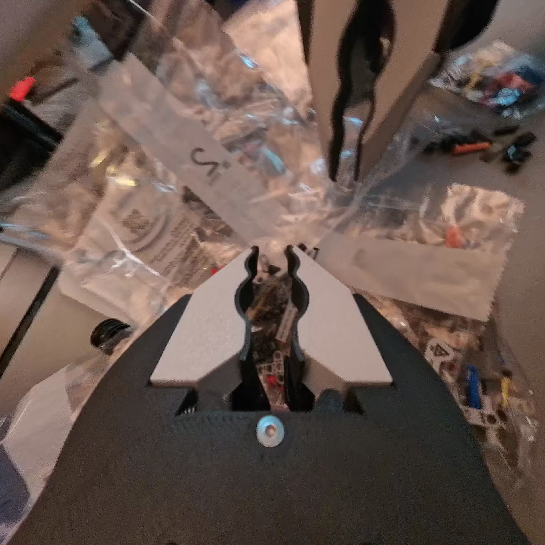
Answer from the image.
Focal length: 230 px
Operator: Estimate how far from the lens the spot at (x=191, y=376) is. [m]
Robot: Approx. 0.06 m.
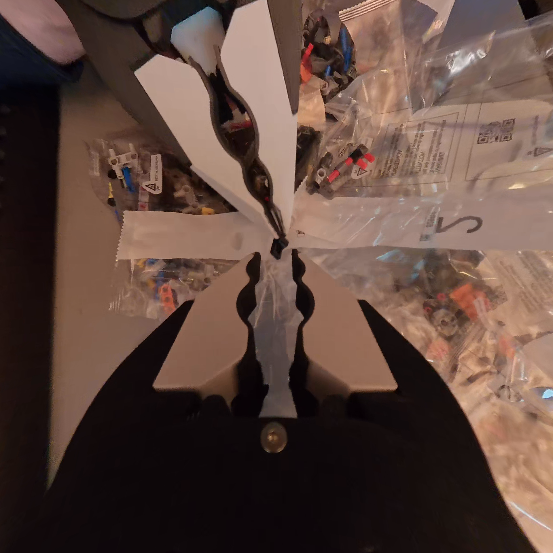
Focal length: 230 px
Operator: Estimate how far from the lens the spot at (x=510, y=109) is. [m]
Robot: Approx. 0.15 m.
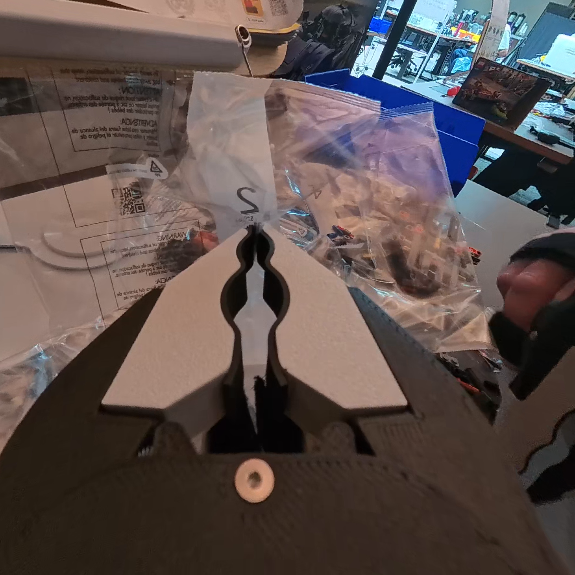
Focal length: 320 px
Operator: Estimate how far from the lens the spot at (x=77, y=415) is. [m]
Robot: Approx. 0.06 m.
